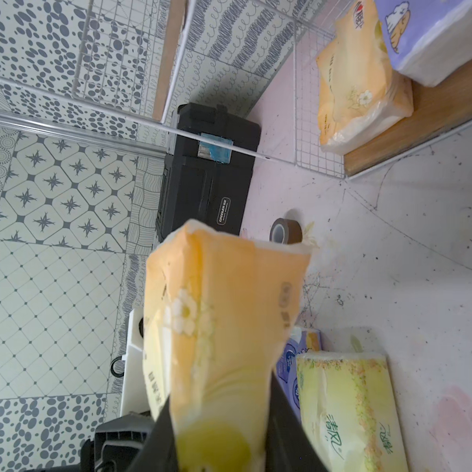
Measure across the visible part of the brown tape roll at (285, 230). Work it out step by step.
Physical size ~ 5.2 cm
Edge pixels: (270, 231), (301, 231)
Apparent size = 301 - 270 = 31 px
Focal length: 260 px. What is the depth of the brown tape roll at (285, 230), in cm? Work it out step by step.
Distance = focal length * physical size / apparent size = 260 * 5.2 / 31 = 43.6 cm
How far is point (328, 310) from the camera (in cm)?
34.6
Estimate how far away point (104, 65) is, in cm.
60.3
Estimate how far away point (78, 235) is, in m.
0.77
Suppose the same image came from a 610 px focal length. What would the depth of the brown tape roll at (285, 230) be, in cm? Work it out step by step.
Distance = focal length * physical size / apparent size = 610 * 5.2 / 31 = 102.3 cm
